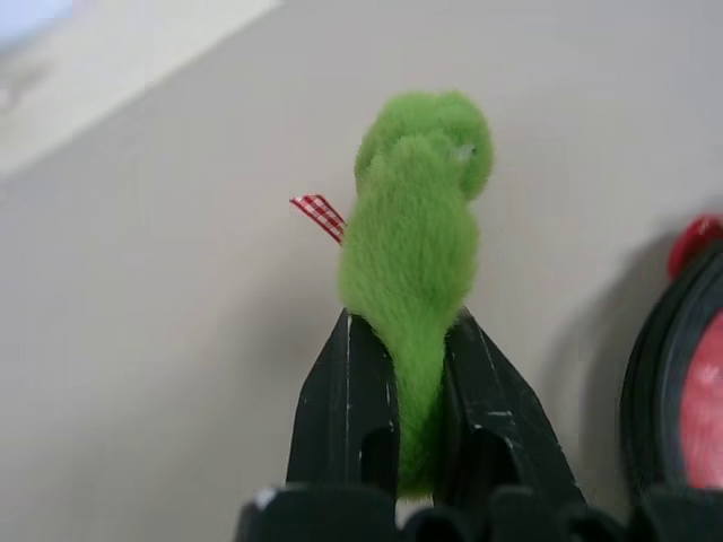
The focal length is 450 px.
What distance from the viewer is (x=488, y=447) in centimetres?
6.1

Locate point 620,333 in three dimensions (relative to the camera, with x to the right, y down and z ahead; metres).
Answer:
(0.082, 0.019, 0.140)

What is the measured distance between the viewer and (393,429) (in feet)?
0.20

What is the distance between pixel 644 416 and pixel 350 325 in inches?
3.63

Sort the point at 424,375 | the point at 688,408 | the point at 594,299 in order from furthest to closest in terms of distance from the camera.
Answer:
the point at 594,299, the point at 688,408, the point at 424,375

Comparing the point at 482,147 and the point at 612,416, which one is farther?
the point at 612,416

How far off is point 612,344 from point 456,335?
0.09 metres

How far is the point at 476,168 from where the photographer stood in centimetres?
8.4

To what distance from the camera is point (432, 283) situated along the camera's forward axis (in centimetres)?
7.1

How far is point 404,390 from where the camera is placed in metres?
0.07

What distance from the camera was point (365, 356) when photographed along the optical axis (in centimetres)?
6.9

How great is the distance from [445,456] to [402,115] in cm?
6.0

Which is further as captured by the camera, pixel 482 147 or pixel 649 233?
pixel 649 233

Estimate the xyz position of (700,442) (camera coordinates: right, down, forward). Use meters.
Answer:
(0.090, 0.045, 0.116)

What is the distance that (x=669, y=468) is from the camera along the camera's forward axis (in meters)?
0.11

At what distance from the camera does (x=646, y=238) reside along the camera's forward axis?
5.99 inches

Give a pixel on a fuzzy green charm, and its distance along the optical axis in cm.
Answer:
[412,226], 7.3 cm
